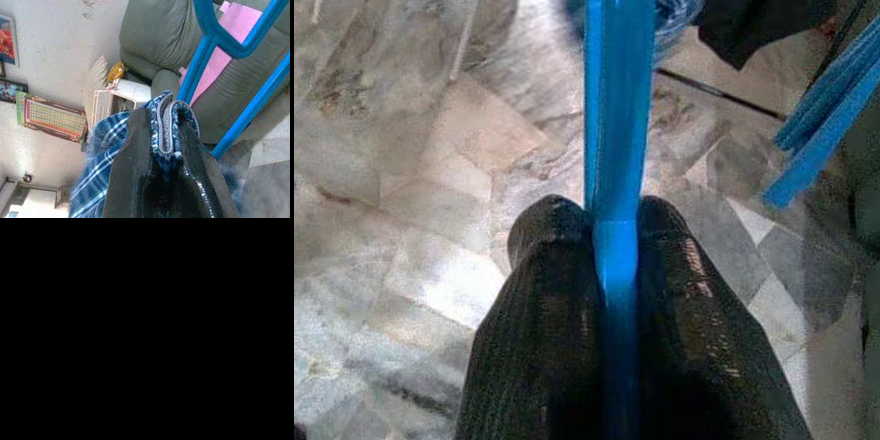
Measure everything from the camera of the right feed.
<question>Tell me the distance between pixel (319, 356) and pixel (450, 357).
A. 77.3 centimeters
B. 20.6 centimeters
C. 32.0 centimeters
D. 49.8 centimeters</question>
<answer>B</answer>
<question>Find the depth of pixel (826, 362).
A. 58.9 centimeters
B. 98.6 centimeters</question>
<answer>B</answer>
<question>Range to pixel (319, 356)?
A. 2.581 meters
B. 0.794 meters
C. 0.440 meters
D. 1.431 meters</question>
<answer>B</answer>
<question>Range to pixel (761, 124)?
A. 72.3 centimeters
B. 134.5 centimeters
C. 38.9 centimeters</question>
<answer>B</answer>
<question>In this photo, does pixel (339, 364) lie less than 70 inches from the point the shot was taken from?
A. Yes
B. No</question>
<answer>A</answer>
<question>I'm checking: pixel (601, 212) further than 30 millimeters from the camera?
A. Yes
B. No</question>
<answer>A</answer>
